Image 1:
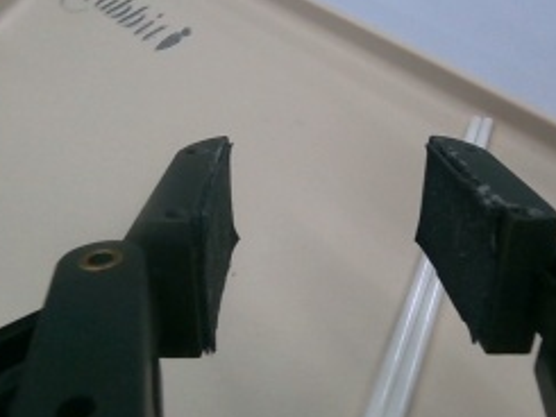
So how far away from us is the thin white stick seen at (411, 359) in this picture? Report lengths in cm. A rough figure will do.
about 16 cm
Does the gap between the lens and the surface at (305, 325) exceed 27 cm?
no
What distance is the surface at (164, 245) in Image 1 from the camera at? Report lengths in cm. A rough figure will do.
about 8 cm
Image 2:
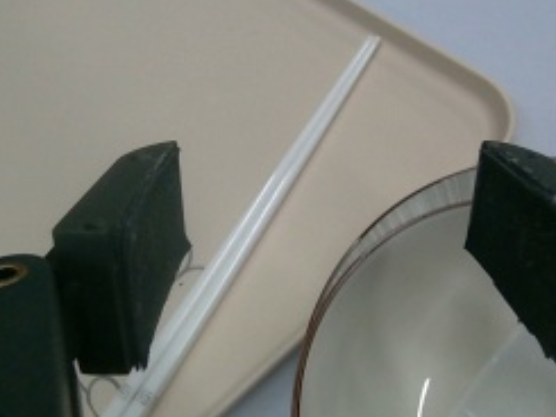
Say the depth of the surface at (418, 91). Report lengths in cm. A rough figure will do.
about 25 cm
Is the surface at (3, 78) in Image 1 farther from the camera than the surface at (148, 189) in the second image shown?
yes
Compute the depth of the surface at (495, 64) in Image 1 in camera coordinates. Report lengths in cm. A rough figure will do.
about 19 cm
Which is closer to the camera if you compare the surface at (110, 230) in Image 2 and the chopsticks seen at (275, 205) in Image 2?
the surface at (110, 230) in Image 2
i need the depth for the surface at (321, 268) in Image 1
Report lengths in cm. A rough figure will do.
about 18 cm
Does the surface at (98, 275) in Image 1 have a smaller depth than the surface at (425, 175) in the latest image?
yes
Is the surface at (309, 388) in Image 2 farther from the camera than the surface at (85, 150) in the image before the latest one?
no
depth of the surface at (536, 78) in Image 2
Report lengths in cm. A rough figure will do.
about 24 cm
